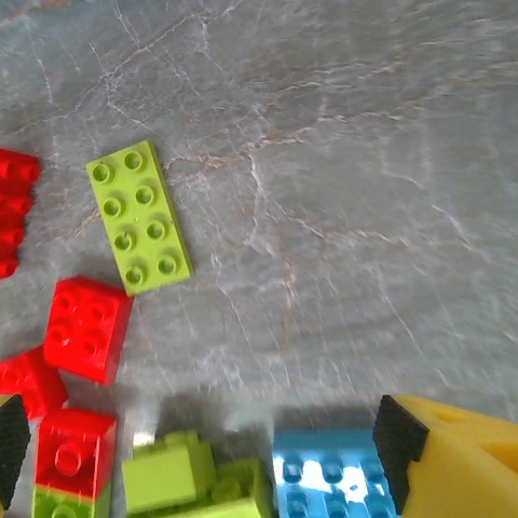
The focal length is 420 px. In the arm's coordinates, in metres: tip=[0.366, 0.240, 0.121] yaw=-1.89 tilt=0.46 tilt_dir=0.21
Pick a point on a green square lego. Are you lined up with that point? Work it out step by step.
Green square lego: at (171, 472)
Spot straight below the gripper: (253, 319)
Offset right in the picture ≈ -0.030 m
Offset up in the picture ≈ -0.059 m
Picture right, in the arm's axes = (cos(yaw), sin(yaw)) = (cos(-1.89), sin(-1.89)) = (-0.314, -0.949)
Picture up, in the arm's axes = (-sin(yaw), cos(yaw)) = (0.949, -0.314)
Move = offset right · picture right + offset up · picture up = -0.030 · (-0.314, -0.949) + (-0.059) · (0.949, -0.314) = (-0.047, 0.047) m
Target = tip + move = (0.366, 0.240) + (-0.047, 0.047) = (0.319, 0.287) m
Distance to move = √((-0.047)² + 0.047²) = 0.066 m
Lined up (within 0.02 m)? 0.066 ≥ 0.02, so no
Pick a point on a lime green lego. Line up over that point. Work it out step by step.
Lime green lego: at (127, 183)
Spot straight below the gripper: (253, 319)
Offset right in the picture ≈ -0.055 m
Offset up in the picture ≈ 0.062 m
Picture right, in the arm's axes = (cos(yaw), sin(yaw)) = (cos(-1.89), sin(-1.89)) = (-0.314, -0.949)
Picture up, in the arm's axes = (-sin(yaw), cos(yaw)) = (0.949, -0.314)
Move = offset right · picture right + offset up · picture up = -0.055 · (-0.314, -0.949) + 0.062 · (0.949, -0.314) = (0.076, 0.033) m
Target = tip + move = (0.366, 0.240) + (0.076, 0.033) = (0.442, 0.273) m
Distance to move = √(0.076² + 0.033²) = 0.083 m
Lined up already (within 0.02 m)? 0.083 ≥ 0.02, so no
